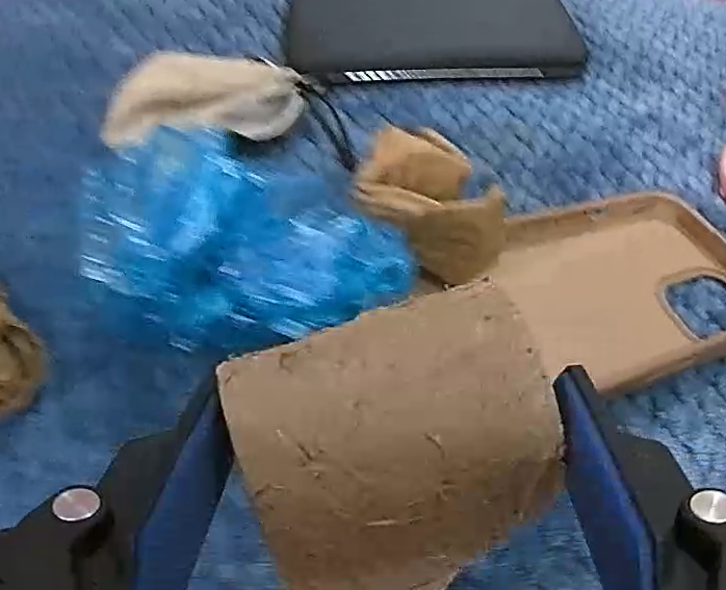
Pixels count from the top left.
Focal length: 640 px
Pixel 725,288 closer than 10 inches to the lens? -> yes
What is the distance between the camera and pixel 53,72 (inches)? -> 11.7 inches
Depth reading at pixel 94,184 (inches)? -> 6.4 inches
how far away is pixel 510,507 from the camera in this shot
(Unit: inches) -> 4.3 inches
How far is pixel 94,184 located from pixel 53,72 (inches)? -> 7.2 inches
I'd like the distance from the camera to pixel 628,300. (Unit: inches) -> 7.8 inches
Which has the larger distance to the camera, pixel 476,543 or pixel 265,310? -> pixel 265,310
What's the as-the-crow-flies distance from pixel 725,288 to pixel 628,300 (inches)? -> 1.6 inches
